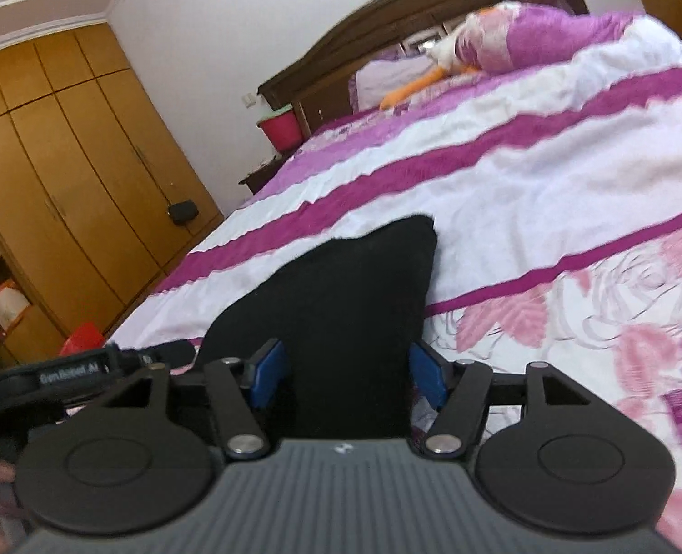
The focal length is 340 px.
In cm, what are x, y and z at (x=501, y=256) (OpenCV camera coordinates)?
(12.0, -1.5, 23.3)

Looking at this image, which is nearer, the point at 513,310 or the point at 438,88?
the point at 513,310

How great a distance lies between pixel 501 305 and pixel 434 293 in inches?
2.19

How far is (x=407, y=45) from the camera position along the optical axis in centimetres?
153.0

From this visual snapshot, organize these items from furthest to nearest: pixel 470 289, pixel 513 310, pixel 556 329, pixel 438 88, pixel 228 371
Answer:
pixel 438 88
pixel 470 289
pixel 513 310
pixel 556 329
pixel 228 371

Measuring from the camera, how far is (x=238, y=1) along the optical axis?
1.60 m

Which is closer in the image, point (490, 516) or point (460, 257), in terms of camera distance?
point (490, 516)

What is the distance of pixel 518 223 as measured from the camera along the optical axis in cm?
24.5

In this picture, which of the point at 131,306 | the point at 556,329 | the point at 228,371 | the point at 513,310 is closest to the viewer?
the point at 228,371

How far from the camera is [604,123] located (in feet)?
0.80

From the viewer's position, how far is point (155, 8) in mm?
1679

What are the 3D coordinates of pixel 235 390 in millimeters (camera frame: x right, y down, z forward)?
(-27, 29, 81)

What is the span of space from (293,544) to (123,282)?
7.275ft

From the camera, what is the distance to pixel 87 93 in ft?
5.44

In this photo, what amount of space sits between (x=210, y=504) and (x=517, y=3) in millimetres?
2172

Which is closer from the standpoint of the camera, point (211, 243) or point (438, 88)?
point (211, 243)

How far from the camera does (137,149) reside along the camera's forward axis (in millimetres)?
2036

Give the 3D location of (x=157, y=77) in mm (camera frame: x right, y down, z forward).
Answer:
(-1466, -1575, 2055)

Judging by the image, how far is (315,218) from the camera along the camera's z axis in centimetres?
54.9

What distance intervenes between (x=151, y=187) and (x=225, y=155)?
0.62 metres

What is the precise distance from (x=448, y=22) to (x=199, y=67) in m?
1.71

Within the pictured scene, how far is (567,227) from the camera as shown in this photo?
212 millimetres

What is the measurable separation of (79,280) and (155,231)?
68.1 centimetres
